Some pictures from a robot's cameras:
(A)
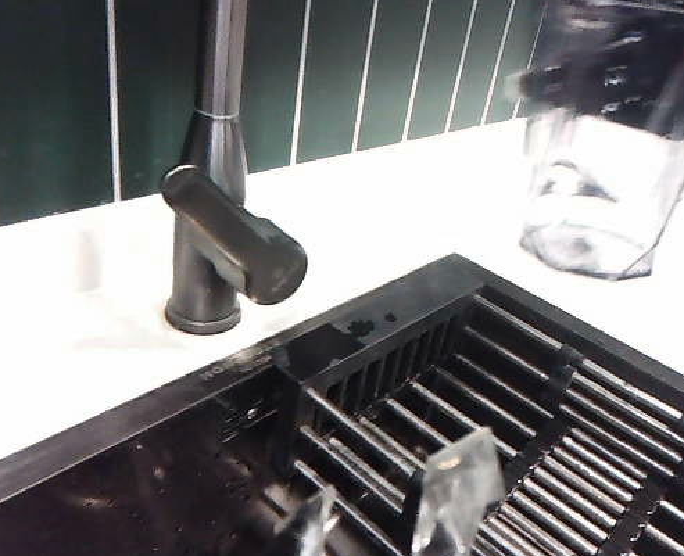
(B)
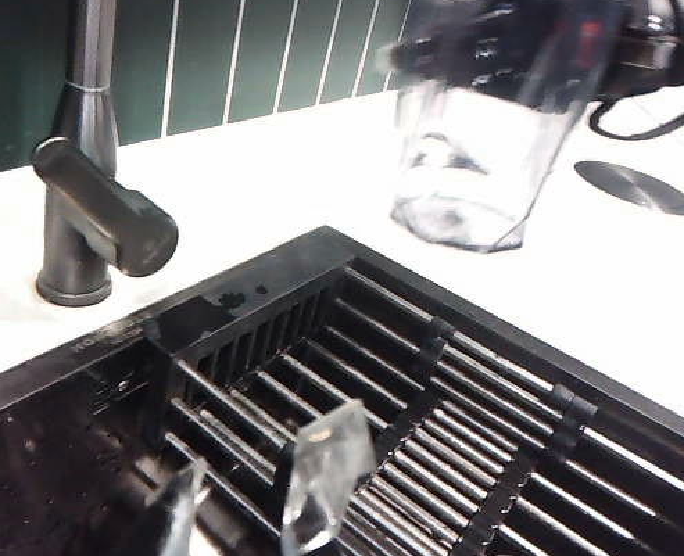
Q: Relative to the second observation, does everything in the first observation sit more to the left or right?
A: Right
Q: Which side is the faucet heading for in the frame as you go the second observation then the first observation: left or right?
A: Right
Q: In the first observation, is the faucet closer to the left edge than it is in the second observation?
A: No
